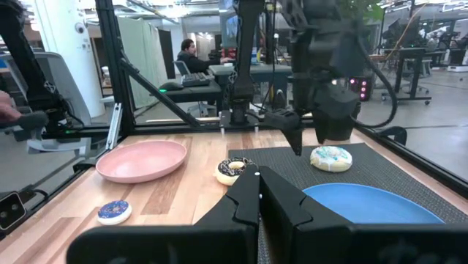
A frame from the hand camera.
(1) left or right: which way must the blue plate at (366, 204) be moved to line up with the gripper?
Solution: left
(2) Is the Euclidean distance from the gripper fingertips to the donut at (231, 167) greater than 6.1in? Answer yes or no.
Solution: yes
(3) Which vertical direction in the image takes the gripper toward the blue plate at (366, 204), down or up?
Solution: down
